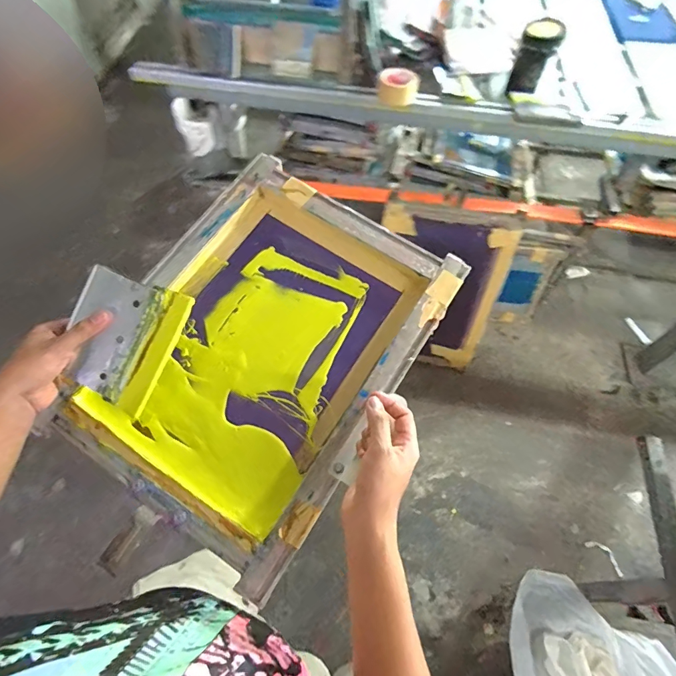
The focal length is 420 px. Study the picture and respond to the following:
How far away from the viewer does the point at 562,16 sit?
1.60 metres

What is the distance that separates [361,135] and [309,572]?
1611 millimetres

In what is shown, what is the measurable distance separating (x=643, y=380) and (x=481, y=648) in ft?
4.03

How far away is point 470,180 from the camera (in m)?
1.82

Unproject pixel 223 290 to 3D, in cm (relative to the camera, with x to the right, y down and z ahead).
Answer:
(-16.8, -6.9, 62.0)

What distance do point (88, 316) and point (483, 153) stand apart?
181.4 centimetres

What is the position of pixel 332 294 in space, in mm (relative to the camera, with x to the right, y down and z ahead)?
(-8, -64, 620)

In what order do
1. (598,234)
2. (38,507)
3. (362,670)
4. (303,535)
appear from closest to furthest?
(362,670) → (303,535) → (38,507) → (598,234)

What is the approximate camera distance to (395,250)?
0.62 m

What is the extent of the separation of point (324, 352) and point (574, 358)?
158.3 centimetres

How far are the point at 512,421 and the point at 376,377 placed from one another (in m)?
1.28

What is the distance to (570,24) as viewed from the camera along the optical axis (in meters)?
1.54

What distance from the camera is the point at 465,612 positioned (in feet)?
4.28

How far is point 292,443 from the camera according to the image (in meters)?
0.54

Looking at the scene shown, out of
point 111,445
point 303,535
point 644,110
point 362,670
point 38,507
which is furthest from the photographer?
point 38,507

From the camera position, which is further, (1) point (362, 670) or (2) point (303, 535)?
(2) point (303, 535)

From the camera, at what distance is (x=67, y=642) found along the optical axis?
29.5 centimetres

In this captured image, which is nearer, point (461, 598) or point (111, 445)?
point (111, 445)

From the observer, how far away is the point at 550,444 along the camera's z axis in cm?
158.1

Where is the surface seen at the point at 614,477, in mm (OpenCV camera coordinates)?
(1028, 520, 1566)

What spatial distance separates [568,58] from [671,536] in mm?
1443

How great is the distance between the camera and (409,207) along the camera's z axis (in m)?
1.35

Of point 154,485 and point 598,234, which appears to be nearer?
point 154,485
